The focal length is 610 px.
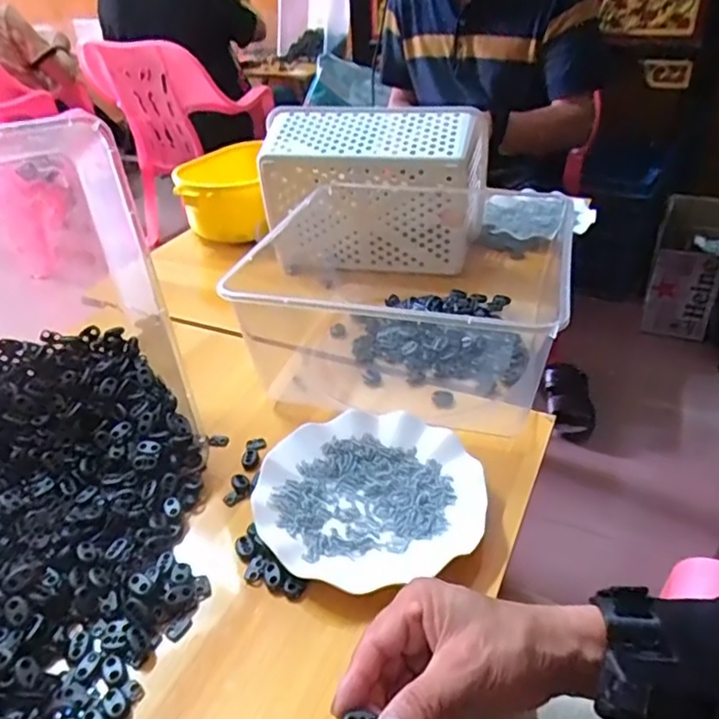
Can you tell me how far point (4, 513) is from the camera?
0.478 metres

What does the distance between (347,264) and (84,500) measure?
0.493 meters

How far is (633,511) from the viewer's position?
1.132 meters

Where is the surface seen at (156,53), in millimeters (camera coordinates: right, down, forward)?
(-566, -855, 1690)

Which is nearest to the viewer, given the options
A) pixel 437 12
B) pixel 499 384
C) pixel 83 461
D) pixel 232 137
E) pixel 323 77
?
pixel 83 461

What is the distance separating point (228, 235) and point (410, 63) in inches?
27.56

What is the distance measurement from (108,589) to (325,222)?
1.762 feet

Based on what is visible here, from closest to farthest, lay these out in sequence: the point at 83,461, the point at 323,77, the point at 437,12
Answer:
the point at 83,461 → the point at 437,12 → the point at 323,77

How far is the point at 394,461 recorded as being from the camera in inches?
20.95

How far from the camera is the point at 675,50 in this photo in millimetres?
1494

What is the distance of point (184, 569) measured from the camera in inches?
17.76

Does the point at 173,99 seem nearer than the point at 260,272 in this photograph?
No

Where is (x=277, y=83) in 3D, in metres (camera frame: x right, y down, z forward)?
(-0.321, -1.086, 2.380)

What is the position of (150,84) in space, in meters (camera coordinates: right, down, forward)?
(-0.616, -0.812, 1.786)

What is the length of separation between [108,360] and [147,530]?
0.186m

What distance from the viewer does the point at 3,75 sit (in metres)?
2.140

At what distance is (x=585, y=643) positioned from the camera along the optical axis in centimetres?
34.1

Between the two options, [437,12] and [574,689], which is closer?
[574,689]

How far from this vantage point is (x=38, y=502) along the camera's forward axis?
1.614ft

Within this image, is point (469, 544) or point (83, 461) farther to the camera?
point (83, 461)

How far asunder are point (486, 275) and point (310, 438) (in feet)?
1.572

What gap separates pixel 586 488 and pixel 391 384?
694mm

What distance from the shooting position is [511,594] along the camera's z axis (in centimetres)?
49.4
